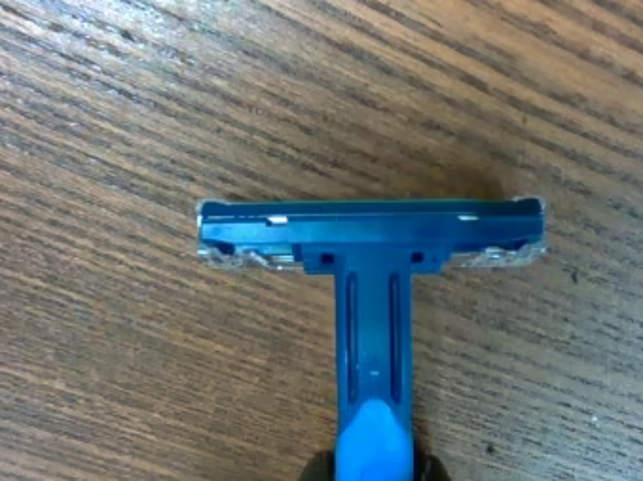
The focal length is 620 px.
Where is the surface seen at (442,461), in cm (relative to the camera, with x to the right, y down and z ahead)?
(1.9, 3.5, 9.4)

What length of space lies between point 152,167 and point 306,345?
32 millimetres

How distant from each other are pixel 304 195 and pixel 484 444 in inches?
1.87

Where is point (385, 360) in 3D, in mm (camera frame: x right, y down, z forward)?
(8, 15, 76)

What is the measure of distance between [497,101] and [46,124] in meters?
0.057

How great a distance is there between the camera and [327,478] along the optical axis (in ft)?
0.268

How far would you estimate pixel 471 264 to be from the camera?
0.267 ft

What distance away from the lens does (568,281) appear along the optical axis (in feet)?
0.275

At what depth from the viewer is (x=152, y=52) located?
0.079 metres

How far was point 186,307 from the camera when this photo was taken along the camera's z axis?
0.088m

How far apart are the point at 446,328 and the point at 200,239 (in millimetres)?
37

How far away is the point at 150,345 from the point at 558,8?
7.1cm

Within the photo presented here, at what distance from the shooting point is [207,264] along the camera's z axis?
0.085 m

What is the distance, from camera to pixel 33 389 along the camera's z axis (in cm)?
9.4

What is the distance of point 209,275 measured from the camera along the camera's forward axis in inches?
3.42

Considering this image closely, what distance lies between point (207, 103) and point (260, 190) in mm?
13

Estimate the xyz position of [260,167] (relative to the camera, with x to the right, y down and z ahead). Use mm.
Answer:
(-8, -9, 82)

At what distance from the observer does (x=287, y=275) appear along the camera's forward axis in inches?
3.39
